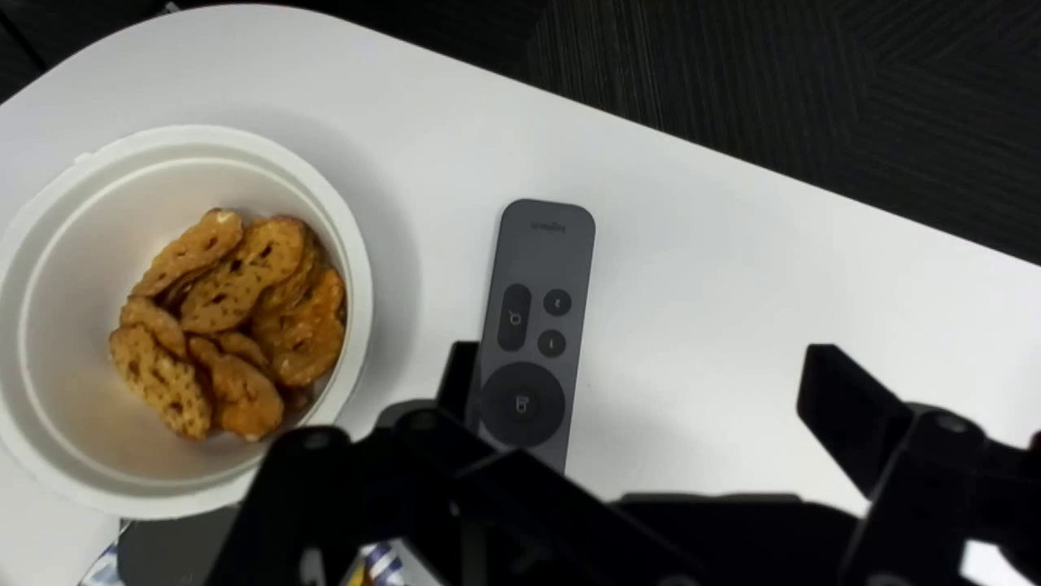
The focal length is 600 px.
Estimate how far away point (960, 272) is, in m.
0.29
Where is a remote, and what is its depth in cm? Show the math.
Location: (541, 261)
Opposite edges: (483, 326), (580, 341)
Size in the image = sqrt((580 - 483)**2 + (341 - 326)**2) = 98 px
Real size ~ 4.6 cm
Distance from the camera = focal length * real size / size in the image = 600 * 4.6 / 98 = 28.2 cm
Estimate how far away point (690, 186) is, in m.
0.29
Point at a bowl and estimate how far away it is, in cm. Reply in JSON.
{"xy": [89, 243], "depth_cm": 25.7}
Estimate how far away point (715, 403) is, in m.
0.28
